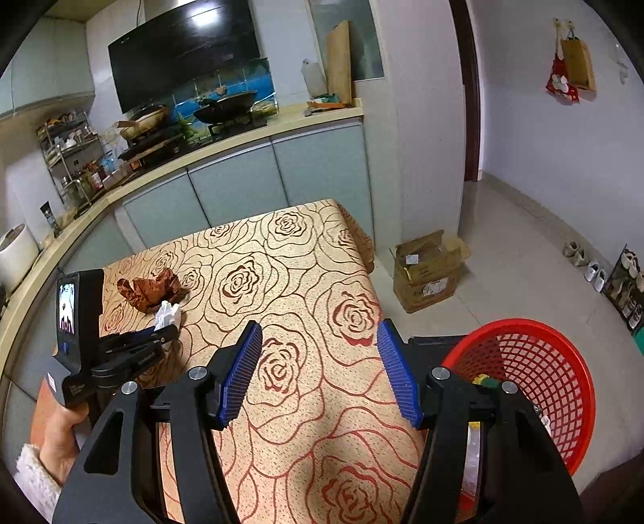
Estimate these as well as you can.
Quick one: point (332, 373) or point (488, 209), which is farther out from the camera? Looks like point (488, 209).
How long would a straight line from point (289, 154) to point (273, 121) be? The distance is about 8.8 inches.
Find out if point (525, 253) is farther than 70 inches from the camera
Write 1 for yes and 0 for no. 0
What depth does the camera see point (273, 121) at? It's about 37.8 inches away.
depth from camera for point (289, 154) It's about 36.0 inches away.
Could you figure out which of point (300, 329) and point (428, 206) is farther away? Point (428, 206) is deeper.
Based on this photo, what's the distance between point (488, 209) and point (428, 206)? It's about 40.0 inches.
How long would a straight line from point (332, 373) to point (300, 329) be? I get 2.5 inches.
